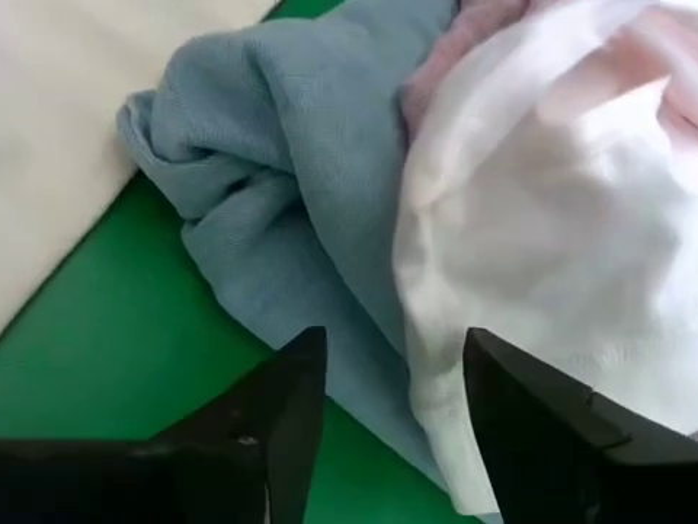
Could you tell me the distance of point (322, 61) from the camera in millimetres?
118

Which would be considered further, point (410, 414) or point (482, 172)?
point (410, 414)

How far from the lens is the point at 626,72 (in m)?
0.10

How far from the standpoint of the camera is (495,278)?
0.347 feet

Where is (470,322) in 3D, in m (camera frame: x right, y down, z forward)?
(0.028, 0.014, 0.108)

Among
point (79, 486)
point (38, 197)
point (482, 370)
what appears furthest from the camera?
point (38, 197)

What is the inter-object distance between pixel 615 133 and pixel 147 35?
15.2cm

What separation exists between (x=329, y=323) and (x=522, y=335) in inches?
1.94

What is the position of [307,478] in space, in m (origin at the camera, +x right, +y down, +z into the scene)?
(-0.007, 0.037, 0.080)

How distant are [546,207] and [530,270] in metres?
0.01

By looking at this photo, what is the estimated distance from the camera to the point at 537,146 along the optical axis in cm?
9.7

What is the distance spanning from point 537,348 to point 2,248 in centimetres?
12.9

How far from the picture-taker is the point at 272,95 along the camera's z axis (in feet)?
0.36

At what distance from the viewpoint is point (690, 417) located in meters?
0.13

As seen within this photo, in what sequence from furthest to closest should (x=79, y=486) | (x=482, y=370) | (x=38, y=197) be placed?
(x=38, y=197), (x=482, y=370), (x=79, y=486)

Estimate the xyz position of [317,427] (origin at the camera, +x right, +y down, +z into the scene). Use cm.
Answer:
(-0.6, 3.1, 8.8)

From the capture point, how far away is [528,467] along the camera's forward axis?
7.2 centimetres

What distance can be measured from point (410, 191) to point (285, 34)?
54mm

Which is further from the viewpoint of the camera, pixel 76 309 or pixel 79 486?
pixel 76 309

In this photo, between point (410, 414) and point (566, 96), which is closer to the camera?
point (566, 96)

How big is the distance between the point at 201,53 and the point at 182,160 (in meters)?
0.03

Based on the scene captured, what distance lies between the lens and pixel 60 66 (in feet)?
0.45

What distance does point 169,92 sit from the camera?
0.12 m
